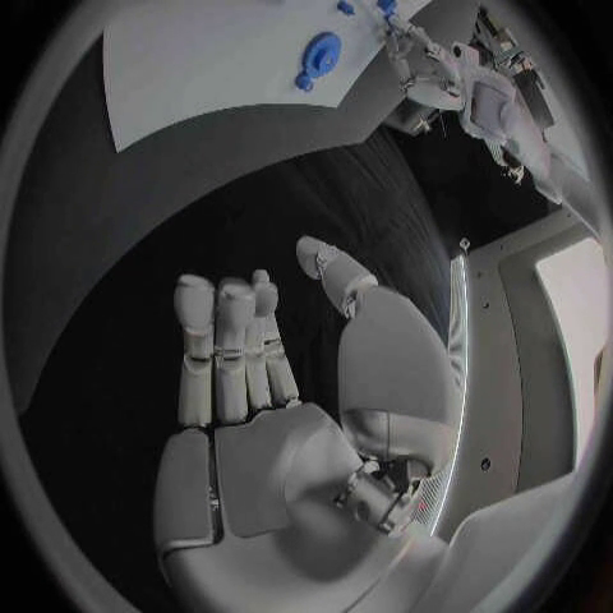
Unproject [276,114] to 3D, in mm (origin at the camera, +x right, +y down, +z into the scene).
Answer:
(-40, -248, 211)

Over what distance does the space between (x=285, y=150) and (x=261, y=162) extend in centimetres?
6.8

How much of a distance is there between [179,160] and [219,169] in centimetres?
8.4

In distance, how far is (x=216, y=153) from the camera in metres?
0.20

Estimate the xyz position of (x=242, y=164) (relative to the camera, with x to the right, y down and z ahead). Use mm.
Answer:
(-108, -208, 264)

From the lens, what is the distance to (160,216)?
19.5 centimetres

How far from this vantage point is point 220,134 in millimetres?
173

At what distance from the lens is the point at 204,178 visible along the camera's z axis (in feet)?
0.72

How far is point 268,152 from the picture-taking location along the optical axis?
0.29 meters

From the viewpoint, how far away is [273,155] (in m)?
0.31

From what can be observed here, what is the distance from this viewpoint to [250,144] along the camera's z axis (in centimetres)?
23.7

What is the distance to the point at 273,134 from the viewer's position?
254 millimetres

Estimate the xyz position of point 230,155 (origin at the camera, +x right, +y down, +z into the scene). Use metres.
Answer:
(-0.113, -0.194, 0.223)

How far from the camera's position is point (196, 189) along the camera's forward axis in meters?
0.22
